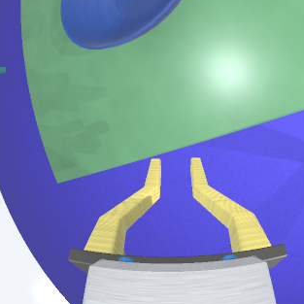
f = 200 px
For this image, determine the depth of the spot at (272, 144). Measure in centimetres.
Approximately 80.7 centimetres.
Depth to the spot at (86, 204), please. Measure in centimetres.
Approximately 161.2 centimetres.
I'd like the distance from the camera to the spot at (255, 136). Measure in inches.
Approximately 33.1 inches.
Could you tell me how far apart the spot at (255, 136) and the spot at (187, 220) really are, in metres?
Approximately 0.646 metres.
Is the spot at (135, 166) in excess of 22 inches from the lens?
Yes.
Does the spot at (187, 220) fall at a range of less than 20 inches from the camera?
No.
